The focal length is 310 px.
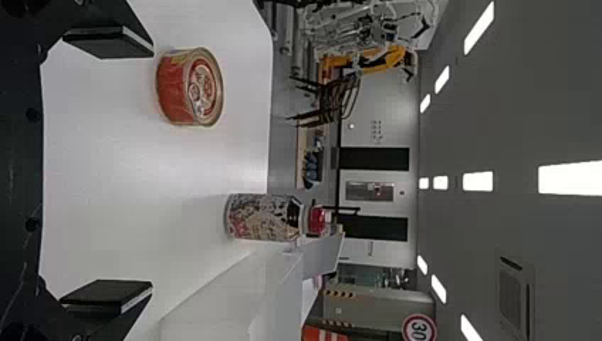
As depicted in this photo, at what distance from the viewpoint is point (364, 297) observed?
7560mm

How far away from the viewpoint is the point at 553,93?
9.543ft

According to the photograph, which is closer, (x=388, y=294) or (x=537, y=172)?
(x=537, y=172)

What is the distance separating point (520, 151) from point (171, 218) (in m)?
4.111

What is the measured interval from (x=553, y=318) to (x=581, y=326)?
1.271 feet

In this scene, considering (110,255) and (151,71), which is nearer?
(110,255)

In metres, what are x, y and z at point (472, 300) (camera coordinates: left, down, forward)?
(-2.699, 2.076, 4.816)

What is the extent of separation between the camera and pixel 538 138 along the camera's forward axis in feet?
10.207

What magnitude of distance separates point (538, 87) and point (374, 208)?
5.581m

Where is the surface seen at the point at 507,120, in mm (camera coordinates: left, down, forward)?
(-2572, -616, 3800)

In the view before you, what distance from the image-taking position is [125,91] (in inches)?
9.46

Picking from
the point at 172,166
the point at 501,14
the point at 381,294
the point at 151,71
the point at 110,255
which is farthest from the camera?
the point at 381,294

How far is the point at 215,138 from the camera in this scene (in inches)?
15.49

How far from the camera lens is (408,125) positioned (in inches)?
322.21

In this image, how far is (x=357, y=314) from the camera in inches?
297.81

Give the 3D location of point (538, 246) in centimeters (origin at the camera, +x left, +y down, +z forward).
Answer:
(-237.2, 77.2, 304.0)

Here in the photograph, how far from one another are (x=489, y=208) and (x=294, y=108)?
3.065 meters

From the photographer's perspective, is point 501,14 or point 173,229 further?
point 501,14

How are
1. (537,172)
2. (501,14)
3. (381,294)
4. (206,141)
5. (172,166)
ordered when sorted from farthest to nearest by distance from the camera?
(381,294), (501,14), (537,172), (206,141), (172,166)

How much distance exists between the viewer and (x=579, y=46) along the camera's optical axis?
2565 mm

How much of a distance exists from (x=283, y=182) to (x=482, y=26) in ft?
12.569

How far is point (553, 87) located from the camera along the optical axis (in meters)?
2.912

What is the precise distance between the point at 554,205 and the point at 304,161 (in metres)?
3.197
